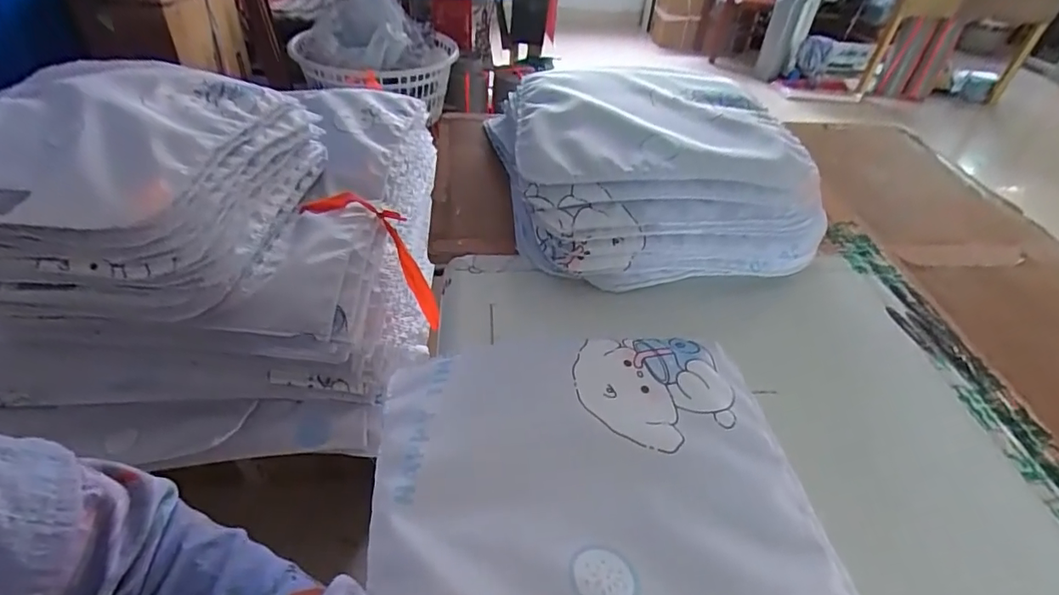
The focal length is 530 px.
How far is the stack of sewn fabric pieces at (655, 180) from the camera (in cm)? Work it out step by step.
Endpoints: (507, 178), (820, 178)
True size: about 39.8 cm
Size in pixels = 820 - 507 = 313 px
Depth = focal length * true size / size in pixels = 530 * 39.8 / 313 = 67.4 cm
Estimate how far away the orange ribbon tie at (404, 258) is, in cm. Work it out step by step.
Endpoints: (302, 204), (438, 329)
True size: about 29.7 cm
Size in pixels = sqrt((438 - 302)^2 + (329 - 204)^2) = 185 px
Depth = focal length * true size / size in pixels = 530 * 29.7 / 185 = 85.1 cm
